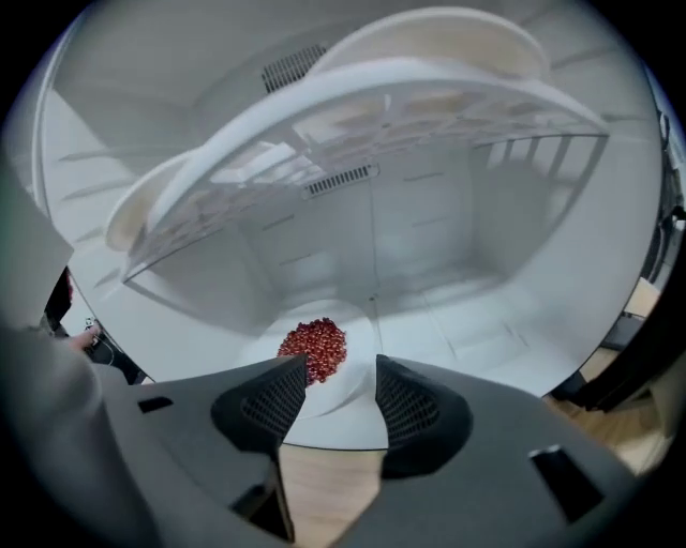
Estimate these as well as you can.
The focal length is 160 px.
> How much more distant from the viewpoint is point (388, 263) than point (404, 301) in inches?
1.6
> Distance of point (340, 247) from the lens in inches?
9.1
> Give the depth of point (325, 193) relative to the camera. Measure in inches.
7.7
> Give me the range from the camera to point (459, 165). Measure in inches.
6.2
